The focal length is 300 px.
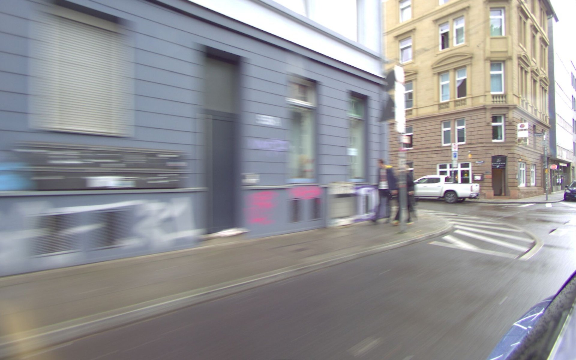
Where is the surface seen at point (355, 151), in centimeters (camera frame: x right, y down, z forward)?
(244, -80, 1013)

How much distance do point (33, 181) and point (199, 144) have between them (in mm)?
2755

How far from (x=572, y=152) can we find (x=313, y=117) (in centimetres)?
4449

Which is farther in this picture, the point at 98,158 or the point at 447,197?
the point at 447,197

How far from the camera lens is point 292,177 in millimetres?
8310

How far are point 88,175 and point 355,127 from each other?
7929mm

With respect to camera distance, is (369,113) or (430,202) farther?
(430,202)

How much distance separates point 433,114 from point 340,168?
1945 cm

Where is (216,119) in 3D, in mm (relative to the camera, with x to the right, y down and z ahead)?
(-1458, -1183, 6453)

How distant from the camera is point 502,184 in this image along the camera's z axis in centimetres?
2350

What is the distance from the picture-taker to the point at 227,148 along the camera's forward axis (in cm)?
656

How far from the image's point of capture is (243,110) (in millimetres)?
6679

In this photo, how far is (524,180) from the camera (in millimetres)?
22963

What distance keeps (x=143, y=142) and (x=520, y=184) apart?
84.5 ft

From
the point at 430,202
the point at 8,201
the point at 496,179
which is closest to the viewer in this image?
the point at 8,201

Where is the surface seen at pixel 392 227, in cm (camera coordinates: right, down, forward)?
(299, 136, 822)

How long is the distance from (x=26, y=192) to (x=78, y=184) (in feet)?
1.96

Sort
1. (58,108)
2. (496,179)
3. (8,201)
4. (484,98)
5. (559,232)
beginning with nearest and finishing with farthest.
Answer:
(8,201) < (58,108) < (559,232) < (484,98) < (496,179)

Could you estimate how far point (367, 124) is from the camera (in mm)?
9779

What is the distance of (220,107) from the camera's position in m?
6.49

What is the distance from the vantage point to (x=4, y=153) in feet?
13.3

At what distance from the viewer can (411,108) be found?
25.9 meters

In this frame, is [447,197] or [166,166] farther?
[447,197]
